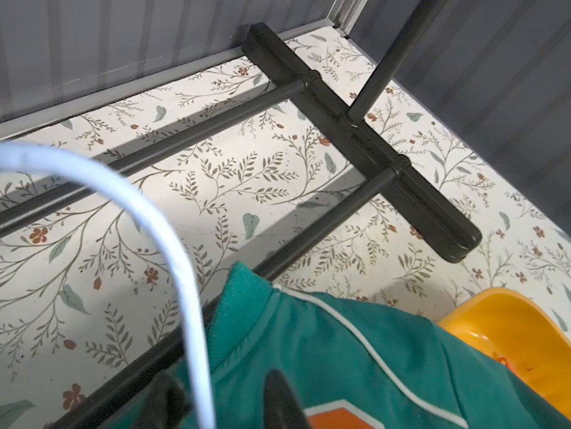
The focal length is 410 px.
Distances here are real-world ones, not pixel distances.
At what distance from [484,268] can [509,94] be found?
0.271m

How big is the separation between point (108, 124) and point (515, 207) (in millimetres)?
549

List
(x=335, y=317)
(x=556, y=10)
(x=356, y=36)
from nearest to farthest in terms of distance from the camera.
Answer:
(x=335, y=317)
(x=556, y=10)
(x=356, y=36)

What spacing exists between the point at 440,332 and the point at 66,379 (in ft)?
0.869

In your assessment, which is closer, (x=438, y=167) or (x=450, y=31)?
(x=438, y=167)

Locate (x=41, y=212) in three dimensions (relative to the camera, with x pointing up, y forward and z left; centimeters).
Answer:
(0.1, 32.6, 21.1)

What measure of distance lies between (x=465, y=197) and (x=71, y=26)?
531mm

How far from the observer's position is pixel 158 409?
0.270 ft

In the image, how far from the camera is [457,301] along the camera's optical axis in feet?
1.651

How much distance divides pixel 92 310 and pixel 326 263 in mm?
239

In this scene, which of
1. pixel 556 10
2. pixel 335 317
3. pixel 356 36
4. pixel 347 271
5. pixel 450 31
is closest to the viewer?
pixel 335 317

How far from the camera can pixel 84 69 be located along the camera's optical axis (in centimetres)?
43.1

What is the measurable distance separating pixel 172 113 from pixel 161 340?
0.262 metres

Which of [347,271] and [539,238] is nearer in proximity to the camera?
[347,271]

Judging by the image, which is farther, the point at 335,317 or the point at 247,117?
the point at 247,117

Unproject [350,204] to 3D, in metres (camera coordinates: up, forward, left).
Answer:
(0.013, 0.465, -0.066)

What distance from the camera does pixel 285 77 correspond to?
0.561 m

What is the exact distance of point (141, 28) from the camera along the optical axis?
1.460 feet

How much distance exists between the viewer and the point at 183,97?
49.5 centimetres

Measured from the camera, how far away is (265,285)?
267 mm

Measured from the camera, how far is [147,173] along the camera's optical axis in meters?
0.421

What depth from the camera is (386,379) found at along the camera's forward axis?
256 mm

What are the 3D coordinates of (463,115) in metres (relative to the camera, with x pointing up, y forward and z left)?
(0.157, 0.713, -0.283)
